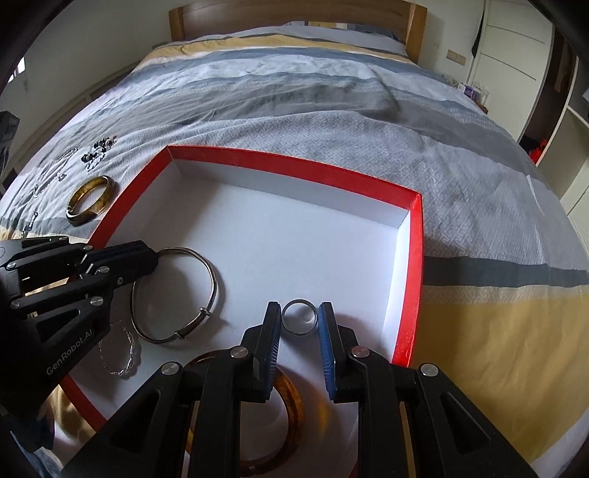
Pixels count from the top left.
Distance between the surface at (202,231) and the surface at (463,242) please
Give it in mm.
About 203 mm.
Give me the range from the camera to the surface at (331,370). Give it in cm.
About 7.1 cm.
